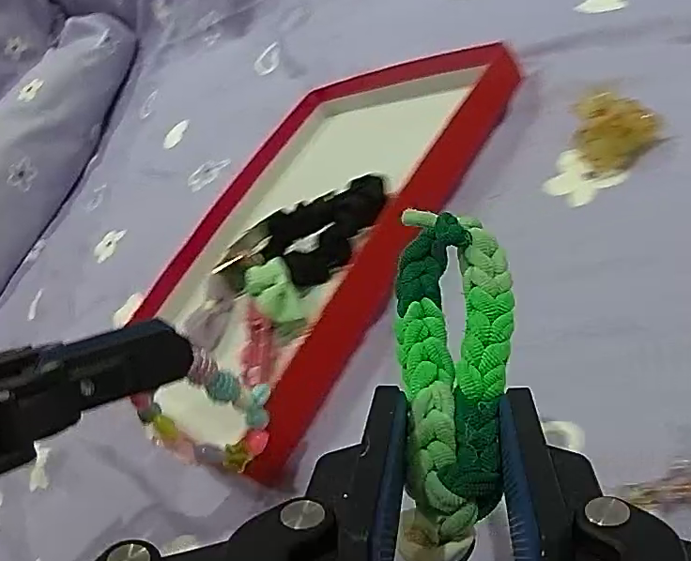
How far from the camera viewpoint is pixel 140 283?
1.592ft

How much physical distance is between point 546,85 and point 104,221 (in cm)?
51.1

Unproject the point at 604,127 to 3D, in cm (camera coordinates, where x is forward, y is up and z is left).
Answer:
(24.3, 7.2, -11.9)

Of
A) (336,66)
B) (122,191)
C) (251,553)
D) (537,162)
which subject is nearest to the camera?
(251,553)

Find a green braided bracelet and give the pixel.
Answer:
[453,334]

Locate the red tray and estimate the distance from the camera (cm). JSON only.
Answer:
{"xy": [509, 60], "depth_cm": 32.7}

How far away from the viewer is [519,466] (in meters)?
0.10

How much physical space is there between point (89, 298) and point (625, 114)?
0.49 meters

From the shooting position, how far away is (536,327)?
224 mm

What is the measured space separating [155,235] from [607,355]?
43.4 centimetres

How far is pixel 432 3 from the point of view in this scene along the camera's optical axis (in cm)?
44.4

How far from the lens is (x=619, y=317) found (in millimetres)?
203

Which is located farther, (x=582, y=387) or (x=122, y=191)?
(x=122, y=191)

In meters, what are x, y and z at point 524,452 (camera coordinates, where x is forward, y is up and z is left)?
(0.098, -0.032, -0.031)

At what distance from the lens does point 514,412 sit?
0.366ft

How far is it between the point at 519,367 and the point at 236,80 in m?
0.51

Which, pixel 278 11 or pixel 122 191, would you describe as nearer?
pixel 278 11

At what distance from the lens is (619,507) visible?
76 mm

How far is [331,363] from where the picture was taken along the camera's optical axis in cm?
26.4
